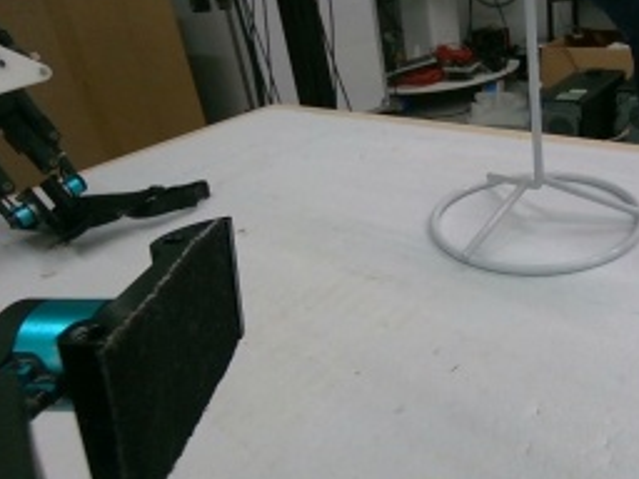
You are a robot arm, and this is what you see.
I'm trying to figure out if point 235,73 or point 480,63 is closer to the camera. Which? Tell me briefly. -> Should be point 235,73.
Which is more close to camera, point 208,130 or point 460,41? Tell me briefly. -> Point 208,130.
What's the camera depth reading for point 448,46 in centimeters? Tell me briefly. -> 295 cm.
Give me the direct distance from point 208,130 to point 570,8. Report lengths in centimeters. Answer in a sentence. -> It comes to 288 cm.
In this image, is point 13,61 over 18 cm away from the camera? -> yes
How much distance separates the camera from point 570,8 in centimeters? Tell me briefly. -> 285 cm.
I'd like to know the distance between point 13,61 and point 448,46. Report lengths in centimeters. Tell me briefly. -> Best guess: 288 cm.
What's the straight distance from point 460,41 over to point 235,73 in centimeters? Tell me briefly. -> Roughly 153 cm in a straight line.
